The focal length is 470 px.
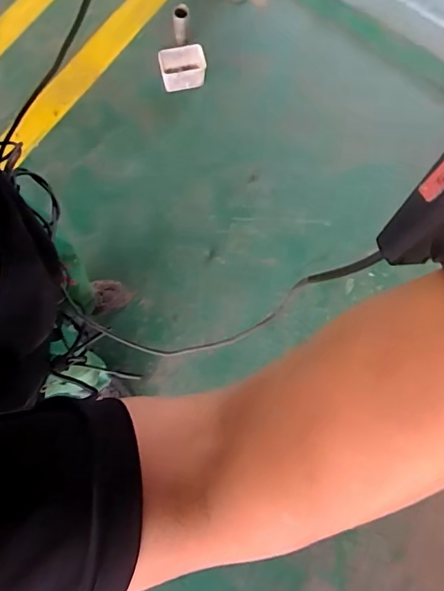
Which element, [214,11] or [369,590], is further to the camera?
[214,11]

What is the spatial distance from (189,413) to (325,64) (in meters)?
1.84

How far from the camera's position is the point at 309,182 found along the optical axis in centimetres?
163.7

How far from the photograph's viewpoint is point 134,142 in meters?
1.62

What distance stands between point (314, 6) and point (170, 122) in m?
0.73

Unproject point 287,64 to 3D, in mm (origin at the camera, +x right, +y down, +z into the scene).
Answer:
(248, -879, 1774)

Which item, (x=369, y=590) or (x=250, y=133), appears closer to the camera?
(x=369, y=590)

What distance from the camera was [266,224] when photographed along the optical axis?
1.60 metres

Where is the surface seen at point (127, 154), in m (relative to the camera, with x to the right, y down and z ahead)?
(-0.325, -0.487, 1.612)

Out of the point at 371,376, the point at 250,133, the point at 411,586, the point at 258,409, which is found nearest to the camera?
the point at 371,376

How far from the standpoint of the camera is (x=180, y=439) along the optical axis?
213 millimetres

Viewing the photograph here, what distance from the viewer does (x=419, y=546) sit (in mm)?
1477

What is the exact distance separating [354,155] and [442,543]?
1317 mm

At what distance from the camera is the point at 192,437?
21.3 cm

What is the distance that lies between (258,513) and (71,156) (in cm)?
159.7

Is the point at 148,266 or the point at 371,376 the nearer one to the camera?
the point at 371,376

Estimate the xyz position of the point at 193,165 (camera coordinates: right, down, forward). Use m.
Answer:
(-0.100, -0.455, 1.636)

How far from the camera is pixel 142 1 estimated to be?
5.914 feet

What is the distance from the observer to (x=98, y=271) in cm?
160.1

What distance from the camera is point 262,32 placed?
70.52 inches

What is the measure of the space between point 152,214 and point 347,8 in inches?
43.00

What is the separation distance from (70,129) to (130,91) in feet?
0.82

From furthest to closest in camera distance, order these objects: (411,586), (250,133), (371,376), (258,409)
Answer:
(250,133) > (411,586) > (258,409) > (371,376)
